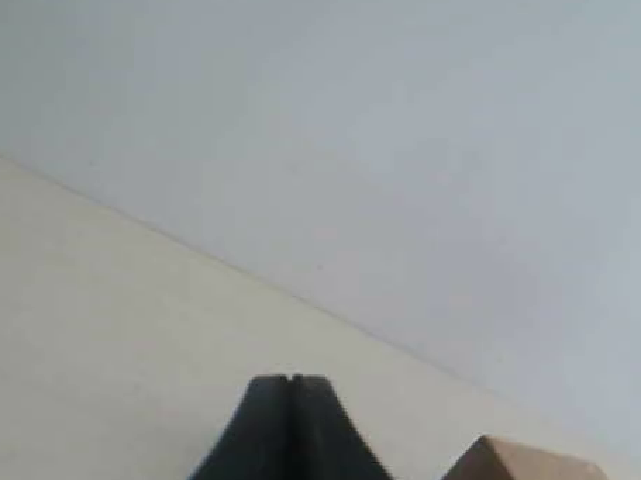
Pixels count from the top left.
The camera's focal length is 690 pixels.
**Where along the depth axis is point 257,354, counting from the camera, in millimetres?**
around 596 mm

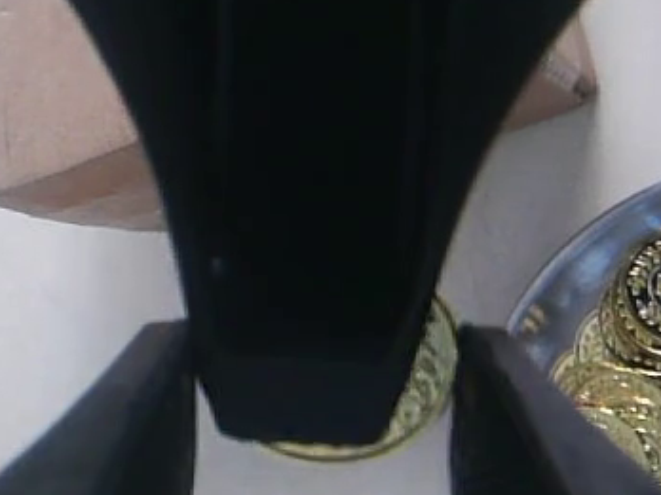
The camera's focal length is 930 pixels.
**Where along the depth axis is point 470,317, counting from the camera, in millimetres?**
around 337 mm

